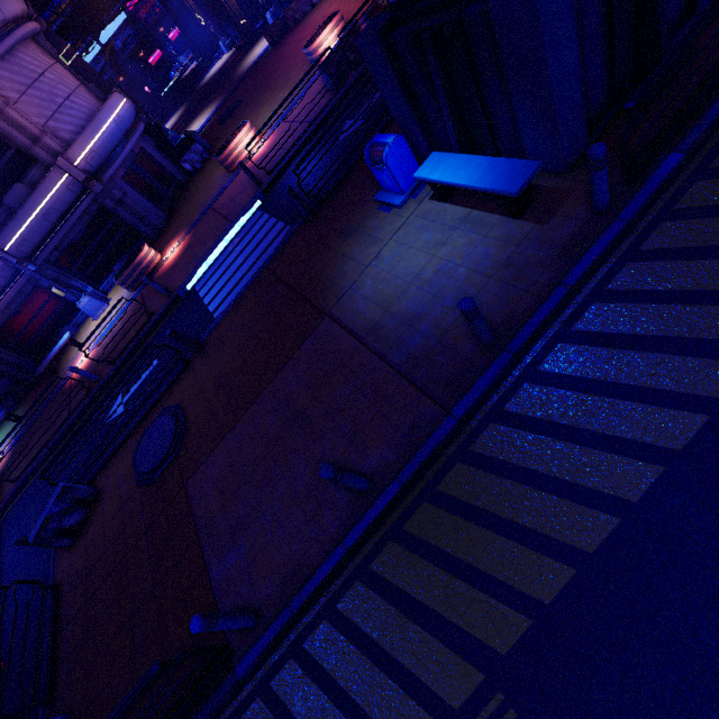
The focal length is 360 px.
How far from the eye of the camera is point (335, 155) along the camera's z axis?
1195 cm

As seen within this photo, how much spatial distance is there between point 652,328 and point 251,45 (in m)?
38.8

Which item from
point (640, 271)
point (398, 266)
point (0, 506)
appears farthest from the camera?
point (0, 506)

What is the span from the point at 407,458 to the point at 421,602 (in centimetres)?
180

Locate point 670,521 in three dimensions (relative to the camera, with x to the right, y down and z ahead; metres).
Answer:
(3.17, 1.66, 3.67)

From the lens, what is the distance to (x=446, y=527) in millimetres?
4820

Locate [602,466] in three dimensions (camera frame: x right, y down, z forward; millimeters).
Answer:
(2828, 1247, 4180)

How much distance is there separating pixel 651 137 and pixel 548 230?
5.55 ft

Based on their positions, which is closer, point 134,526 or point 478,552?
point 478,552

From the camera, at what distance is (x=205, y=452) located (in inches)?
324

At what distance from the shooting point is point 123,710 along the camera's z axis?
15.1ft

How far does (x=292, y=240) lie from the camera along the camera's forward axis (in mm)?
10484

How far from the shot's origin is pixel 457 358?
18.6ft

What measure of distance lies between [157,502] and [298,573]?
4690 millimetres

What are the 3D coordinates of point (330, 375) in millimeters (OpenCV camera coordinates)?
(-564, 321, 7074)

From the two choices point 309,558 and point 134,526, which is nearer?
point 309,558

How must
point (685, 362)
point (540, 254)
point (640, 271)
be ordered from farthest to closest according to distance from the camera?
point (540, 254) > point (640, 271) > point (685, 362)

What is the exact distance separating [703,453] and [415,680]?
13.4 feet

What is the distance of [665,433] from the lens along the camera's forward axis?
13.1 feet

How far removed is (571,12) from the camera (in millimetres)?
4645

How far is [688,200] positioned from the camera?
197 inches

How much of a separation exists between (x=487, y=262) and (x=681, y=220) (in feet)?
8.41
